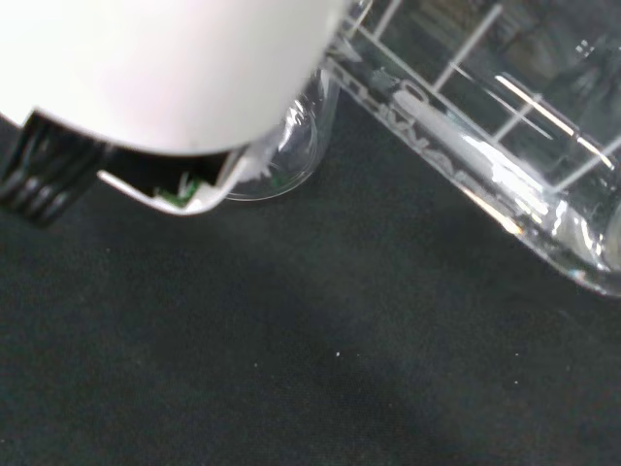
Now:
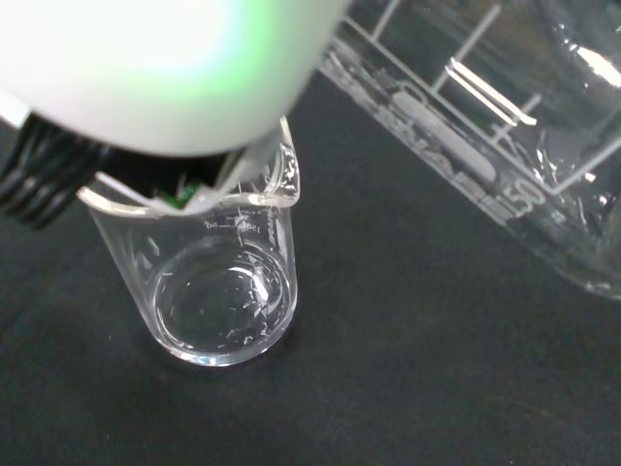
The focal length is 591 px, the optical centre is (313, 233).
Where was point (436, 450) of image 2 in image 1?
[442, 325]
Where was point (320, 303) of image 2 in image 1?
[351, 148]
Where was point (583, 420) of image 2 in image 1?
[600, 323]
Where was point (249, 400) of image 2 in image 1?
[259, 238]
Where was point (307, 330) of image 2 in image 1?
[331, 175]
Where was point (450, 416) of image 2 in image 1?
[465, 293]
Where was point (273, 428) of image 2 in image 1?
[279, 272]
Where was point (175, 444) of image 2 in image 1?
[175, 268]
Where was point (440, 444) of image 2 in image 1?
[448, 319]
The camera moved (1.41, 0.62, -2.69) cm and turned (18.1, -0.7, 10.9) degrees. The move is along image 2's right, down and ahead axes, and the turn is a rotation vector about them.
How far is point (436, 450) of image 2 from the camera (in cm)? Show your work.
Same point in image 1: (442, 325)
Lens distortion: small
Corrected for the turn = (442, 325) rotated by (-18.1, 0.7, -10.9) degrees = (499, 502)
Shift in x = 499 - 436 = 63 px
Pixels from centre = 499 - 313 = 186 px
Depth = (focal length * move right - pixels from centre * move ahead) / shift = (591 * 1.41 - 186 * (-2.69)) / 63 = (833.31 - (-500.34)) / 63 = 1333.65 / 63 = 21.2 cm
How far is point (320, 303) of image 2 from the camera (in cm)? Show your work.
Same point in image 1: (351, 148)
Lens distortion: small
Corrected for the turn = (351, 148) rotated by (-18.1, 0.7, -10.9) degrees = (359, 329)
Shift in x = 359 - 320 = 39 px
Pixels from centre = 359 - 313 = 46 px
Depth = (focal length * move right - pixels from centre * move ahead) / shift = (591 * 1.41 - 46 * (-2.69)) / 39 = (833.31 - (-123.74)) / 39 = 957.05 / 39 = 24.5 cm
